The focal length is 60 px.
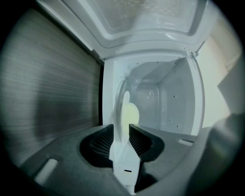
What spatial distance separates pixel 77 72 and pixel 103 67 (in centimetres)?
8.7

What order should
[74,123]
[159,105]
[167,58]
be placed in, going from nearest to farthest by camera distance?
[74,123] < [167,58] < [159,105]

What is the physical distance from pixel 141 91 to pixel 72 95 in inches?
13.53

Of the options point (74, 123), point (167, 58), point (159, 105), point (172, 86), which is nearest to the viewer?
point (74, 123)

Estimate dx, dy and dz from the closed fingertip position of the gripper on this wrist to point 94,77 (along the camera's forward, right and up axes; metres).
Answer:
(0.017, -0.075, 0.102)

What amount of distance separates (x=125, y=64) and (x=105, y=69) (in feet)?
0.19

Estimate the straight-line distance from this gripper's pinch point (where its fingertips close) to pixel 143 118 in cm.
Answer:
27.3

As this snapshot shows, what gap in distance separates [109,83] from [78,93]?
67 millimetres

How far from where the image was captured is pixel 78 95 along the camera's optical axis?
8.9 centimetres

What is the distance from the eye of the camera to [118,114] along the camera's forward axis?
12.7cm

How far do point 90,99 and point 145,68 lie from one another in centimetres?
20.3

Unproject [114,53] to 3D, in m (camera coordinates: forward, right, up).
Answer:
(0.110, -0.019, 0.099)

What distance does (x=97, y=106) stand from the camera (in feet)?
0.44

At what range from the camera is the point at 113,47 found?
0.312 feet

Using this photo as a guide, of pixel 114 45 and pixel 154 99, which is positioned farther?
pixel 154 99

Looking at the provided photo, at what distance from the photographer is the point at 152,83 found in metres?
0.32

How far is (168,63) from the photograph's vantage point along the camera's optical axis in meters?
0.13

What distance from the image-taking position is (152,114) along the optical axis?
0.33 m

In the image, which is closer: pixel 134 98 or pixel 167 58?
pixel 167 58

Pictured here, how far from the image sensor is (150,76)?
0.25 meters

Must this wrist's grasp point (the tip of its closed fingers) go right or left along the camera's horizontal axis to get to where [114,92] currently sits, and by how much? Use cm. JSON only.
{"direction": "left", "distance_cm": 2.7}

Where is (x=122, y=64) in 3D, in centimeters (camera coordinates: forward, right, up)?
(14.7, 0.1, 9.1)

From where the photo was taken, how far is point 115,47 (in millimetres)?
94

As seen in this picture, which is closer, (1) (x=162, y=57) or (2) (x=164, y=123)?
(1) (x=162, y=57)

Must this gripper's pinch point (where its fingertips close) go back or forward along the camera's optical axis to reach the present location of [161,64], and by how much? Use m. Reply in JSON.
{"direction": "forward", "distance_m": 0.035}

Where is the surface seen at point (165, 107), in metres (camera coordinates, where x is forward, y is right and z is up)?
(0.253, 0.219, -0.051)

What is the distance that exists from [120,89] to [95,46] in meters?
0.11
